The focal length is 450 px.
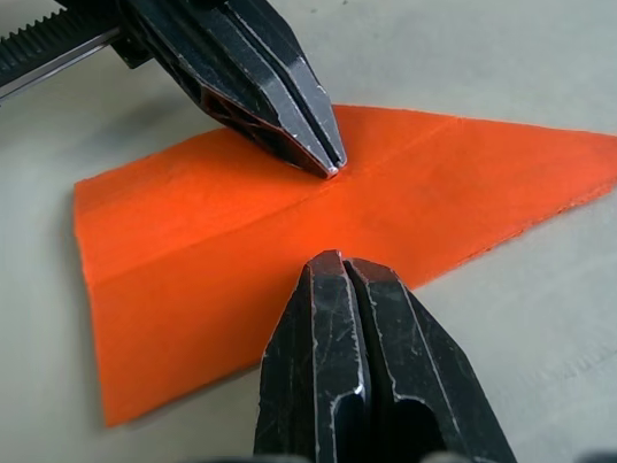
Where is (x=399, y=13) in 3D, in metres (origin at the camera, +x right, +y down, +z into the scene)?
(0.034, -0.082, 0.165)

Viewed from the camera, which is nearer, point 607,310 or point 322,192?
point 607,310

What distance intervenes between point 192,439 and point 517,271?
0.262 feet

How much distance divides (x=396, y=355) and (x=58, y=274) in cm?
9.8

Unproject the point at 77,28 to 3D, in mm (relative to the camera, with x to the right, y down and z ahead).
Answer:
(-66, -58, 126)

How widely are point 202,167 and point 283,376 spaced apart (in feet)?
0.276

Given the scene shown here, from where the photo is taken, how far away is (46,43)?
0.401ft

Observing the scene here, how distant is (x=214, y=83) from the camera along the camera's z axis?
0.112m

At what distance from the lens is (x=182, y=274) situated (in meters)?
0.114

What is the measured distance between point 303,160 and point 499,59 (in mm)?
77

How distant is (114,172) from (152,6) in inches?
1.95

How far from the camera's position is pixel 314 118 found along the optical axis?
4.53 inches

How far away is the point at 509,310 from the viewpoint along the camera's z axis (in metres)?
0.101

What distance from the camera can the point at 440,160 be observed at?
120 millimetres

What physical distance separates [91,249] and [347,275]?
0.238 feet

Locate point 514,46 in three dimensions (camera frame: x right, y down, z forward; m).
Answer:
(0.068, -0.061, 0.145)

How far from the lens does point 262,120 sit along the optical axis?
112 millimetres

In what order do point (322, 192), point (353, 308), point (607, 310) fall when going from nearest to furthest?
1. point (353, 308)
2. point (607, 310)
3. point (322, 192)

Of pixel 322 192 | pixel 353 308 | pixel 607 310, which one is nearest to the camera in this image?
pixel 353 308

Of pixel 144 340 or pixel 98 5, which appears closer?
pixel 144 340

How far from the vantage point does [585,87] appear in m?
0.128

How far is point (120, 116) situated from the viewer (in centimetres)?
15.1
